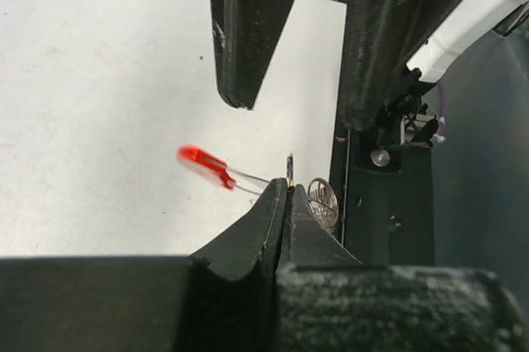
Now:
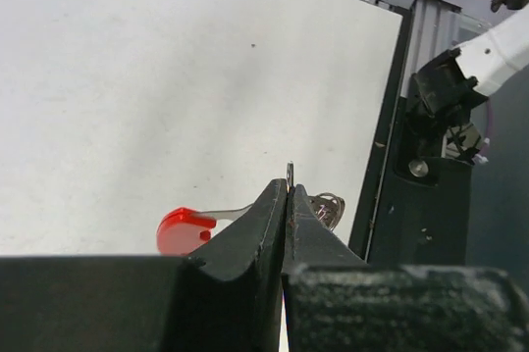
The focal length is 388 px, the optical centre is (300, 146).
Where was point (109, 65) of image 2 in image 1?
[54, 100]
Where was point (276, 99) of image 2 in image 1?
[231, 110]
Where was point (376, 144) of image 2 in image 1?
[337, 139]
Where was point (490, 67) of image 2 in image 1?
[430, 57]
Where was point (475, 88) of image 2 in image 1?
[420, 79]
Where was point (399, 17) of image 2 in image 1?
[344, 5]
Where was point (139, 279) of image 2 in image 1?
on the gripper
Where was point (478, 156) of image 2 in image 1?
[436, 136]
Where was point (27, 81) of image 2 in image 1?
out of view
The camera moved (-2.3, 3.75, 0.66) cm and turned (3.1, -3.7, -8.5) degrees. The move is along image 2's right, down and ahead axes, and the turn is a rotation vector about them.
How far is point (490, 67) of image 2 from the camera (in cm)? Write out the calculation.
Same point in image 1: (430, 57)
Lens distortion: small
Corrected for the turn = (430, 57) rotated by (-3.1, 3.7, 8.5) degrees = (468, 99)
Disparity in y = 99 - 67 = 32 px
Pixels from centre = 99 - 146 = -47 px
Depth = (focal length * move down - pixels from centre * move ahead) / disparity = (388 * 3.75 - (-47) * 0.66) / 32 = (1455 - (-31.02)) / 32 = 1486.02 / 32 = 46.4 cm
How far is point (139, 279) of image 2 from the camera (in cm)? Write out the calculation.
Same point in image 1: it moves with the camera, so can't triangulate
Depth by eye ~ 3.3 cm
